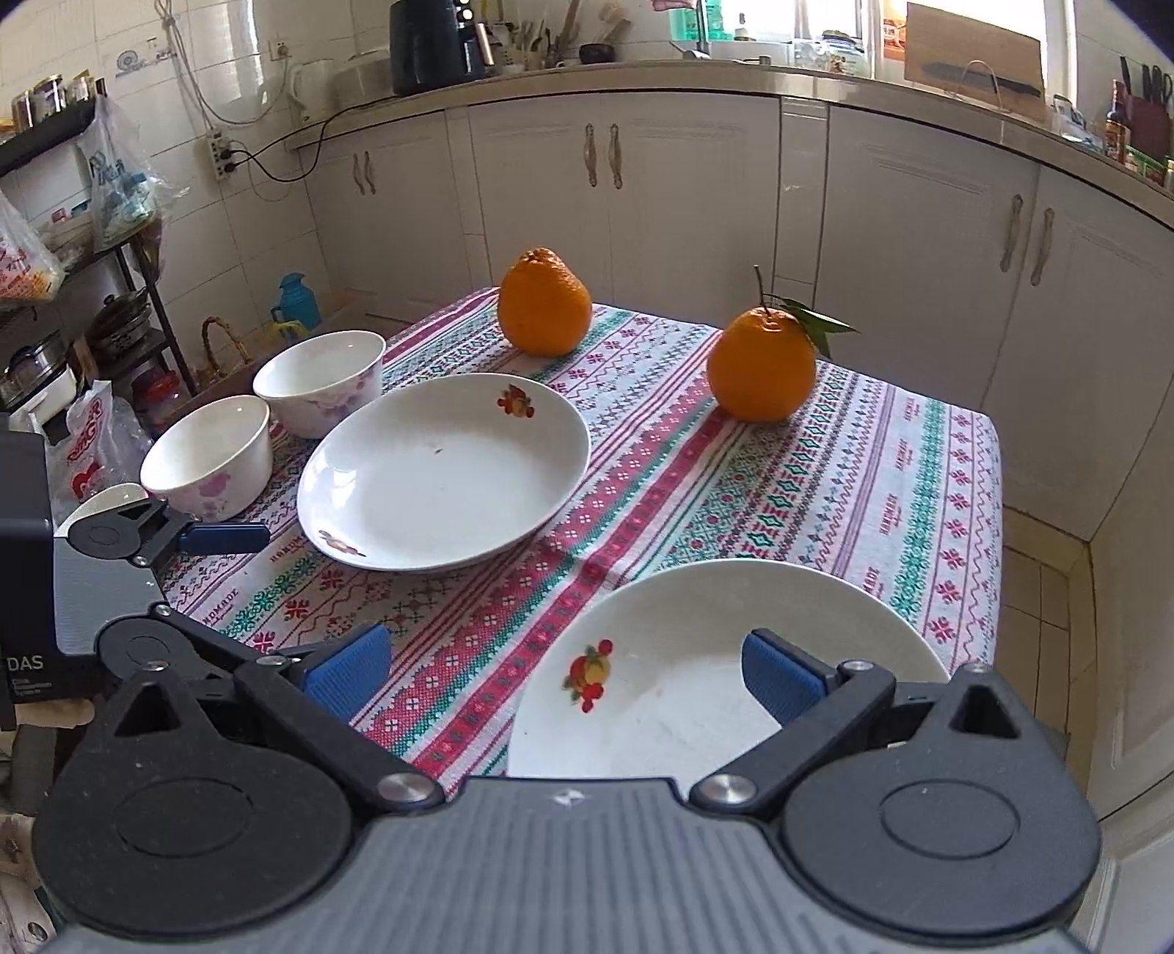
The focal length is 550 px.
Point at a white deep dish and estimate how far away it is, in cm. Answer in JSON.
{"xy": [454, 468], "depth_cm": 36.0}
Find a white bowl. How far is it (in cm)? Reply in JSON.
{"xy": [226, 475], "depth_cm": 30.7}
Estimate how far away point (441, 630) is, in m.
0.269
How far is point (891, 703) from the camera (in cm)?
8.0
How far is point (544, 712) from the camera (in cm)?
20.1
